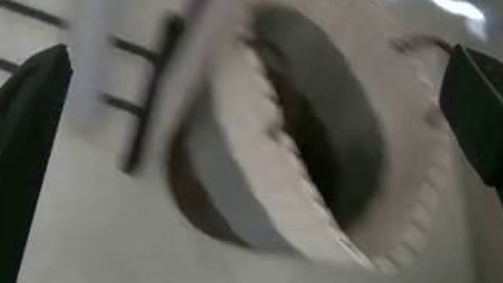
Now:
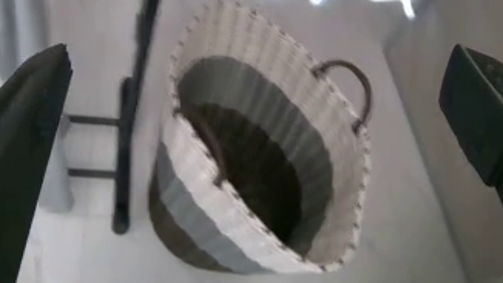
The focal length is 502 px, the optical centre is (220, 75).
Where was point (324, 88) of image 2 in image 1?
[404, 66]
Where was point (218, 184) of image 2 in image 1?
[273, 135]
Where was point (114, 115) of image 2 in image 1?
[153, 49]
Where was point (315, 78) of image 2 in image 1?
[395, 52]
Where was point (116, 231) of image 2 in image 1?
[124, 169]
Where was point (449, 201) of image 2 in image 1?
[481, 236]
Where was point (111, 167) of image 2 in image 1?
[134, 101]
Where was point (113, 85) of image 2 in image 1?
[155, 17]
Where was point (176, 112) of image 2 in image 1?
[244, 43]
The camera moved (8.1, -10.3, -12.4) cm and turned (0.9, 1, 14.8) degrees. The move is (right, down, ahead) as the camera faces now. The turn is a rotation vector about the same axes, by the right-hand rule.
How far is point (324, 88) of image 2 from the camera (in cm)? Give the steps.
Same point in image 1: (404, 66)
Lens distortion: small
With the camera's turn undone = (404, 66) rotated by (-0.9, -1, -14.8) degrees = (387, 29)
Shift in x = 387 - 324 = 63 px
Pixels from centre = 387 - 220 = 167 px
Depth = (focal length · move right - pixels from centre · move ahead) / shift = (502 · 8.1 - 167 · (-12.4)) / 63 = (4066.2 - (-2070.8)) / 63 = 6137 / 63 = 97.4 cm
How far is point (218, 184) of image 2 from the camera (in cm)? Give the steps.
Same point in image 1: (273, 135)
Lens distortion: small
With the camera's turn undone = (273, 135) rotated by (-0.9, -1, -14.8) degrees = (279, 128)
Shift in x = 279 - 218 = 61 px
Pixels from centre = 279 - 220 = 59 px
Depth = (focal length · move right - pixels from centre · move ahead) / shift = (502 · 8.1 - 59 · (-12.4)) / 61 = (4066.2 - (-731.6)) / 61 = 4797.8 / 61 = 78.7 cm
